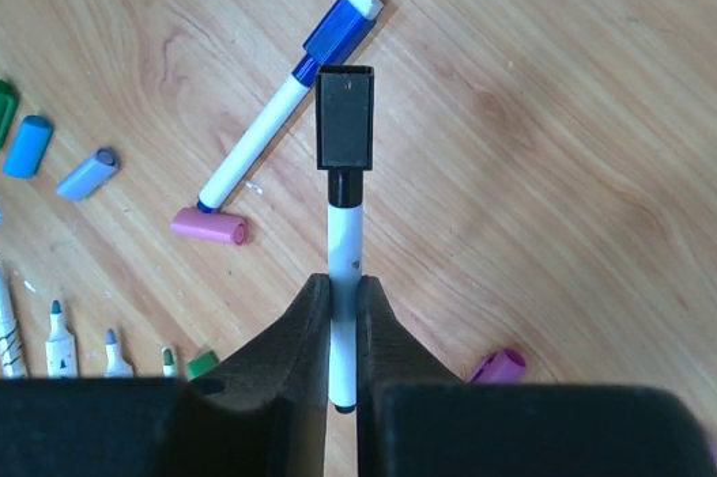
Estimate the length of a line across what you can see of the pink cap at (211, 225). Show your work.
True span ≈ 3.2 cm
Opposite edges: (174, 218), (246, 233)
Span in the image = √((246 - 174)² + (233 - 218)²) = 74 px
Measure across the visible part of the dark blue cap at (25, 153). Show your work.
True span ≈ 3.3 cm
Opposite edges: (16, 177), (41, 115)
Span in the image = √((41 - 16)² + (177 - 115)²) = 67 px
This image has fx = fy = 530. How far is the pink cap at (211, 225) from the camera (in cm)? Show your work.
Depth = focal length × true span / span in the image = 530 × 3.2 / 74 = 22.9 cm
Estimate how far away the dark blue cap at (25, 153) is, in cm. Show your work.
Depth = focal length × true span / span in the image = 530 × 3.3 / 67 = 26.1 cm
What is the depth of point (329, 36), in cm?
18.5
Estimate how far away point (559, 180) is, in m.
0.180
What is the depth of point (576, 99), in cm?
17.3
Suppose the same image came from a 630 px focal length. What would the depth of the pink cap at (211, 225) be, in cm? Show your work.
Depth = focal length × true span / span in the image = 630 × 3.2 / 74 = 27.2 cm
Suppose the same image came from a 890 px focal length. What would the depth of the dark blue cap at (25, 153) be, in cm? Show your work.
Depth = focal length × true span / span in the image = 890 × 3.3 / 67 = 43.8 cm
